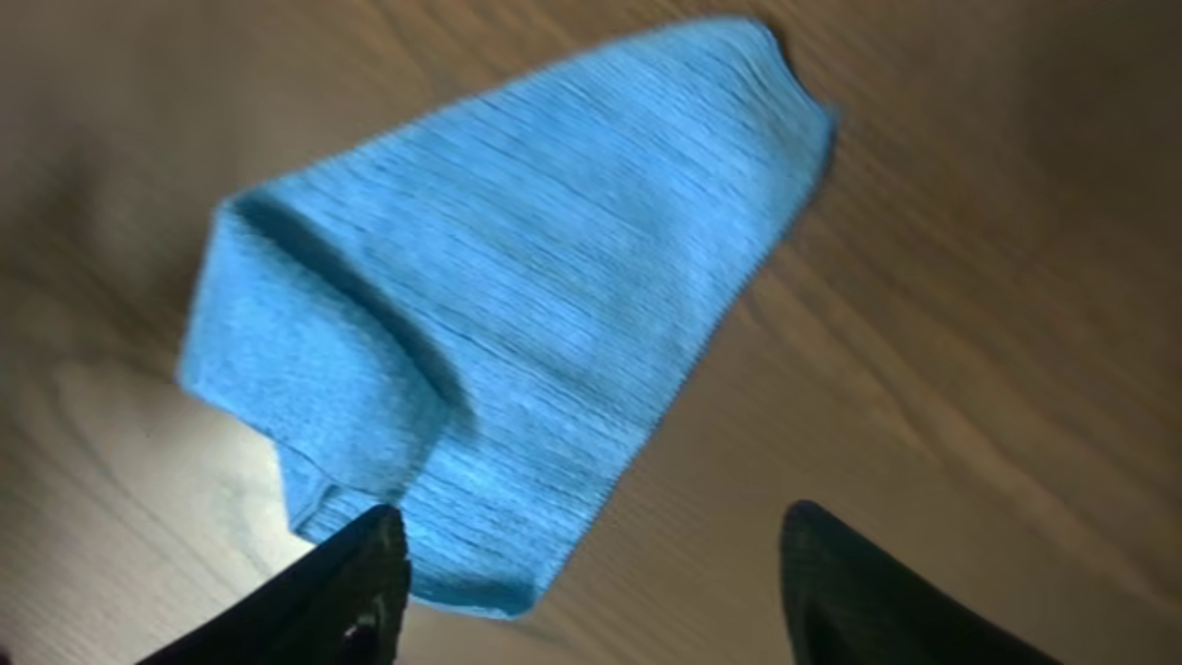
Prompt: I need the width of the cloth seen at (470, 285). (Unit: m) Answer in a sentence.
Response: For the cloth seen at (470, 285), the width is 0.183 m.

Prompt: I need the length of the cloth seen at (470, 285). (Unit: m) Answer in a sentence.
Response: The real-world length of the cloth seen at (470, 285) comes to approximately 0.271 m.

